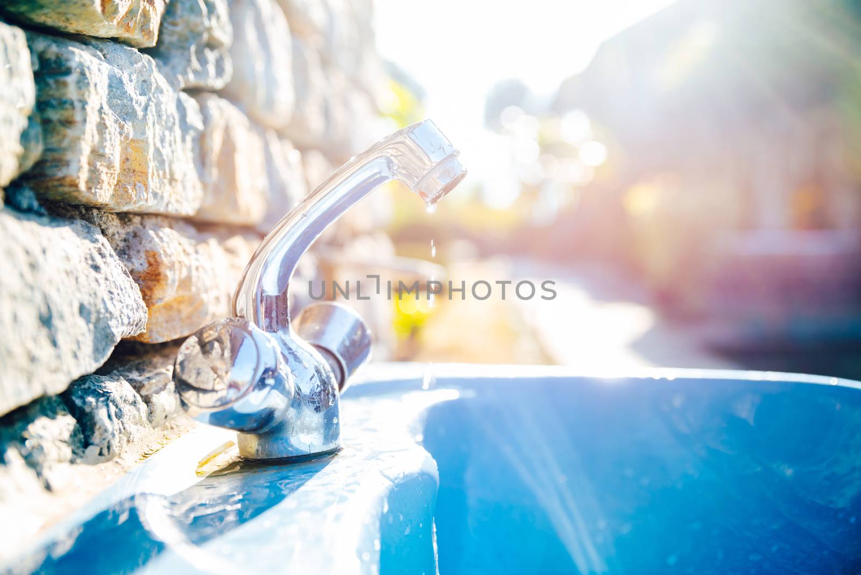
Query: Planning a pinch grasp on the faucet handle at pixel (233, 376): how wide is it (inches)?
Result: 1.9
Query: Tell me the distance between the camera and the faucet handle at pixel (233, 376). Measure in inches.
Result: 14.7
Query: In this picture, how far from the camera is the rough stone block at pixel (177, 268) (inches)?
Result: 19.6
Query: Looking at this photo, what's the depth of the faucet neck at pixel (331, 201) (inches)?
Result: 17.0
